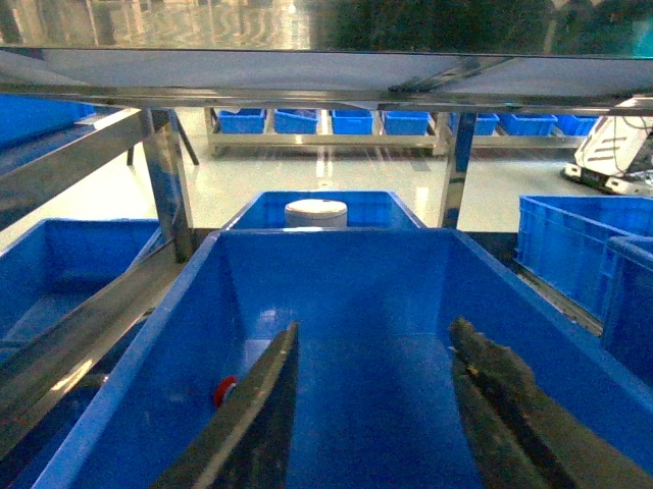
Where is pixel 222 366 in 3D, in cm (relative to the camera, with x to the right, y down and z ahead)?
(-14.5, 14.6, 53.1)

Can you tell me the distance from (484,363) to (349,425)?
0.427 m

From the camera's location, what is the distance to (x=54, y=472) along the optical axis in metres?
0.202

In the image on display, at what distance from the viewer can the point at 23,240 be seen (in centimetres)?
100.9

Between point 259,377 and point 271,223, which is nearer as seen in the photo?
point 259,377

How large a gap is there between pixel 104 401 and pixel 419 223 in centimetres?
59.0

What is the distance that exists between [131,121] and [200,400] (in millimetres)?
624

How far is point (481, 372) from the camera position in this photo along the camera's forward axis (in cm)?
8.1

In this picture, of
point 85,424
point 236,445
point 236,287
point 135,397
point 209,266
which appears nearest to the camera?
point 236,445

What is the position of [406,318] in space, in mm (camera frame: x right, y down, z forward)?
(110, 100, 636)

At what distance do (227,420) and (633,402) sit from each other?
0.298 m

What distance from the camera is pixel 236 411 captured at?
7.2 centimetres

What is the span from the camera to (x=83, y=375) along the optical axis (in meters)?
0.569

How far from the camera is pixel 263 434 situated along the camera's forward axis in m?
0.073

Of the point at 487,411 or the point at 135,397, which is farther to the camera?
the point at 135,397

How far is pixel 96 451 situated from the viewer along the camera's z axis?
22.0 cm

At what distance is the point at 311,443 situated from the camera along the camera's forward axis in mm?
444

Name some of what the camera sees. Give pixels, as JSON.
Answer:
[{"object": "steel shelf", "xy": [327, 76]}]
